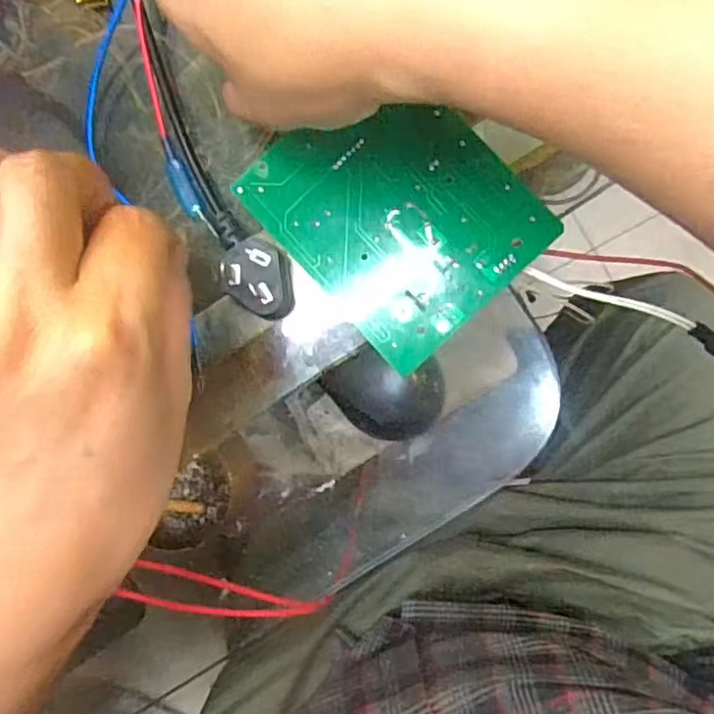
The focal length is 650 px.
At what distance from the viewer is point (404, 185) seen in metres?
0.277

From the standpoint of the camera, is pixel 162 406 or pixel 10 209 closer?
pixel 10 209

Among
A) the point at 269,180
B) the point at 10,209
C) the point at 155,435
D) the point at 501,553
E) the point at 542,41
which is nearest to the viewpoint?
the point at 542,41

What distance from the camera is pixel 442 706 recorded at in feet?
1.125

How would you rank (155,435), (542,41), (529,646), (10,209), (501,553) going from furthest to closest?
(501,553) > (529,646) > (155,435) > (10,209) > (542,41)

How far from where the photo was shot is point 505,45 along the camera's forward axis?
0.492 ft

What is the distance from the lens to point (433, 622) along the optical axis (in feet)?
1.448

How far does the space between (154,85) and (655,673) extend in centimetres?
42.5

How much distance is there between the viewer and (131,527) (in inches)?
8.55

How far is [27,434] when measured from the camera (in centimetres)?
19.1

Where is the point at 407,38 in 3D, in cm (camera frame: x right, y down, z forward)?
(1.2, -7.8, 15.9)

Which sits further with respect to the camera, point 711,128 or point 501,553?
point 501,553

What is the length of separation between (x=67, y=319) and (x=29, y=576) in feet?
0.274

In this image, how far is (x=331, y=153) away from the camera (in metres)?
0.281

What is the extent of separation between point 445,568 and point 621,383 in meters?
0.215

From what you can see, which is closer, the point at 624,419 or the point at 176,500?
the point at 176,500

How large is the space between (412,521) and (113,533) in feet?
0.791

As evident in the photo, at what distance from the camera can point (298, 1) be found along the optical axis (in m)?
0.168

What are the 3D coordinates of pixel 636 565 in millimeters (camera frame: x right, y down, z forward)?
(200, 149, 465)

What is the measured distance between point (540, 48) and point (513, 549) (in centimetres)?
41.7

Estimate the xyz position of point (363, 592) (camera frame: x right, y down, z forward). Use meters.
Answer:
(0.005, 0.180, 0.496)

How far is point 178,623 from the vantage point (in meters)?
1.112

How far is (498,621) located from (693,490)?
185 millimetres
